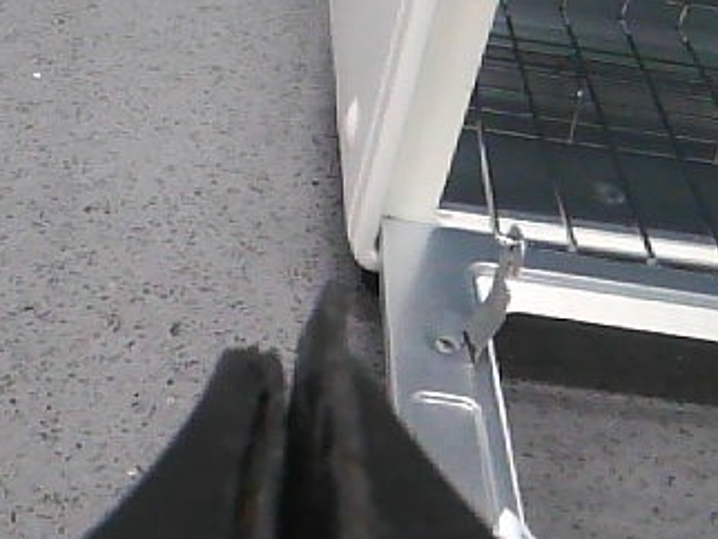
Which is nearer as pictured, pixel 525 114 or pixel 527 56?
pixel 525 114

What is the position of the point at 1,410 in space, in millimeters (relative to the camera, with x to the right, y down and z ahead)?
(-104, 41, 317)

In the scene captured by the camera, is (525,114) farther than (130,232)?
Yes

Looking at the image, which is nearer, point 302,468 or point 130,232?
point 302,468

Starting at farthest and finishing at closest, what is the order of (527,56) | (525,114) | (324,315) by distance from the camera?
(527,56), (525,114), (324,315)

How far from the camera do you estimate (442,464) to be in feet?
0.935

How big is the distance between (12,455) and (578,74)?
0.293 meters

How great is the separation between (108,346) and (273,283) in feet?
0.217

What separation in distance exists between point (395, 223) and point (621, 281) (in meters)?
0.074

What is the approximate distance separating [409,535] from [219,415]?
0.028 meters

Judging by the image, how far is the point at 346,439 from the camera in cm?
9.7

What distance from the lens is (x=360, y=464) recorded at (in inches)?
3.63

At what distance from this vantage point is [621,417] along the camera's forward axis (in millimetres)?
367

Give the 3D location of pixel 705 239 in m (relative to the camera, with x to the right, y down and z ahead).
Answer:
(0.120, -0.011, 0.389)

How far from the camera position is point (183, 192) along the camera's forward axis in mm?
418

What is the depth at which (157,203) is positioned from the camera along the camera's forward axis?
41.0cm

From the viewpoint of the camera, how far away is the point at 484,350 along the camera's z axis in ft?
1.050

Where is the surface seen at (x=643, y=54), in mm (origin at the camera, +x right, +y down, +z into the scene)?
(130, -99, 504)

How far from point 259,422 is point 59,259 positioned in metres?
0.287

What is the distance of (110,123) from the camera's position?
44.7cm

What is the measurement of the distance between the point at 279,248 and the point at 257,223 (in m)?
0.017

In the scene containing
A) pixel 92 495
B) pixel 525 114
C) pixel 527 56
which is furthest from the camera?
pixel 527 56

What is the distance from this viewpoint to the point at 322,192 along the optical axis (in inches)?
17.20
